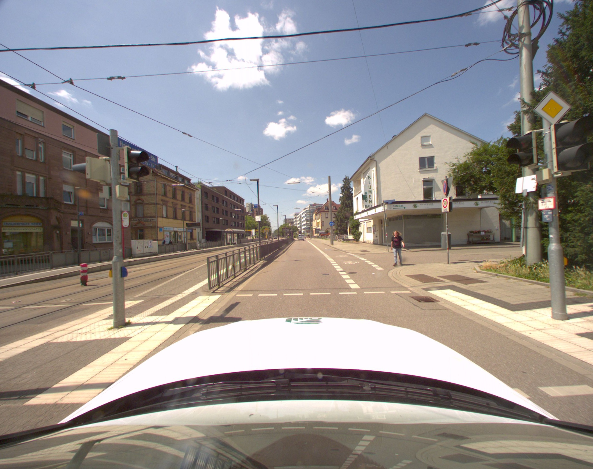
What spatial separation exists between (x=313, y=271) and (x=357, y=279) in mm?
2201

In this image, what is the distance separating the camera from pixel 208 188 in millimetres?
56301

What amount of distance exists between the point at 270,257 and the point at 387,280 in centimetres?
838

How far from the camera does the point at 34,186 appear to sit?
1970 cm

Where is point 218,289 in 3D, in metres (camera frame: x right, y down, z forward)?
(-2.31, 1.56, 6.26)

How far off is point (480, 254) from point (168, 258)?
71.8ft

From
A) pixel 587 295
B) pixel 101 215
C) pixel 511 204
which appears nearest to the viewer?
pixel 587 295

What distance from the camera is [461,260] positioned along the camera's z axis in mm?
9825

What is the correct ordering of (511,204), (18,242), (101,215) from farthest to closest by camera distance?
(101,215) > (18,242) > (511,204)

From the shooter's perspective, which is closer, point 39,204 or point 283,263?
point 283,263

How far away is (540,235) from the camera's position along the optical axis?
22.6ft

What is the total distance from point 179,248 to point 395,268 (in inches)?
919

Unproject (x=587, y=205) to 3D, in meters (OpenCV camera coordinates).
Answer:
(6.40, -0.62, 4.96)

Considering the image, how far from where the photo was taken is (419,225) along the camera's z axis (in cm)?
1883

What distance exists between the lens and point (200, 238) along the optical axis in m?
51.9

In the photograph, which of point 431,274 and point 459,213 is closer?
point 431,274

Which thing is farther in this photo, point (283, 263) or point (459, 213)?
point (459, 213)

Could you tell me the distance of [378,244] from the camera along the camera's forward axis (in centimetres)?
2433

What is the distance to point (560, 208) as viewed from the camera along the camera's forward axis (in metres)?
5.76

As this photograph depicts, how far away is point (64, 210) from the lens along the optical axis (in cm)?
2186

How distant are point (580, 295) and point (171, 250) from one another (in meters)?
26.7

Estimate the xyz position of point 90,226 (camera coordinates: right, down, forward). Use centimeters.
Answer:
(-2323, -73, 2450)

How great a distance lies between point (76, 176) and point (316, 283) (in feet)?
97.9
